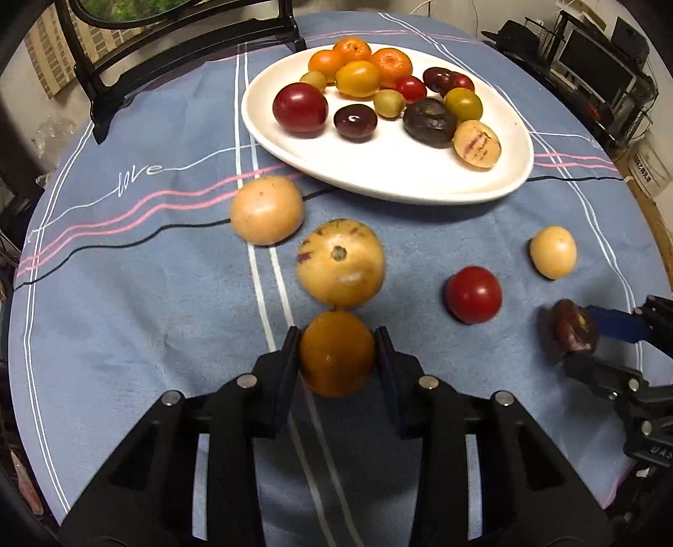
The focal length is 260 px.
Which one is closer up, the spot at pixel [331, 456] or the spot at pixel [345, 51]?
spot at pixel [331, 456]
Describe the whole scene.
A table covered with a blue cloth with white, pink and black lines holds a white plate of small round fruits in orange, red, green, tan and dark colours. More fruits lie on the cloth, and black gripper jaws are around an orange-brown one, while another gripper at the right is by a dark brown one. A dark chair and some electronic equipment are in the background.
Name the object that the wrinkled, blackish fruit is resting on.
A white plate.
Do you think the spot at pixel [443, 346] or the spot at pixel [417, 412] is closer to the camera?
spot at pixel [417, 412]
At what distance from the camera does the spot at pixel [523, 103] appear? [inches] Just the number.
8.8
Say the depth of the orange fruit at [337, 354]. [inches] Just the number.
3.9
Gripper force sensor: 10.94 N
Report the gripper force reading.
10.94 N
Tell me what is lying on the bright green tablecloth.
The tablecloth is blue rather than green, and it has a white plate and various round fruits on it.
